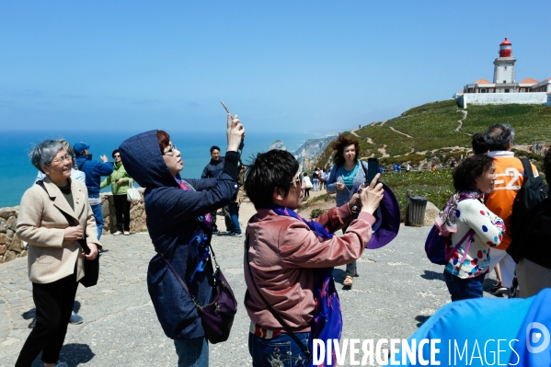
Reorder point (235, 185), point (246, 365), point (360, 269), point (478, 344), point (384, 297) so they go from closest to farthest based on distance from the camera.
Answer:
point (478, 344) < point (235, 185) < point (246, 365) < point (384, 297) < point (360, 269)

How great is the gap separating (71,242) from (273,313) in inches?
89.6

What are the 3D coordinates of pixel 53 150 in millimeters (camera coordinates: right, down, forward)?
(-1877, -280, 3902)

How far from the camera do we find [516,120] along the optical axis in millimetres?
61990

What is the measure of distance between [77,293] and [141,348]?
246cm

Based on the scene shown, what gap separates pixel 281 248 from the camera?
2334 millimetres

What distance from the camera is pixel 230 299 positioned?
9.44 feet

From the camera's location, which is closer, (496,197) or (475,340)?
(475,340)

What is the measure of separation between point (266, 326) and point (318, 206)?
17.0 meters

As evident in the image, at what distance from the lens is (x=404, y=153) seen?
1943 inches

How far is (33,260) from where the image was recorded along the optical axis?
3.81 m

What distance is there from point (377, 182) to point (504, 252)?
10.8 feet

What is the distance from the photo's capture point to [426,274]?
6718 millimetres

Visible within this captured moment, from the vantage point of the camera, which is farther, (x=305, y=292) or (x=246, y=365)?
(x=246, y=365)

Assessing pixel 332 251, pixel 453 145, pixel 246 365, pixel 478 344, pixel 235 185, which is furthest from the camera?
pixel 453 145

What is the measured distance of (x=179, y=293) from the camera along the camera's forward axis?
8.95 ft

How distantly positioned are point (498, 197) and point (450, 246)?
43.2 inches

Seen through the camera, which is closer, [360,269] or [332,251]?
[332,251]

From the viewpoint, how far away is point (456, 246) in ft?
12.8

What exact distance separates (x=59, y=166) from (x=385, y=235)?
9.22 feet

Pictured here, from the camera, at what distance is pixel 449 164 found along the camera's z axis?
38.4 m

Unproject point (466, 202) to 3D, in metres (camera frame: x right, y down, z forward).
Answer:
(1.59, 0.16, 3.82)

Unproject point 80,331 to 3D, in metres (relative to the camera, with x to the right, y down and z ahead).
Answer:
(-2.09, 1.59, 4.94)
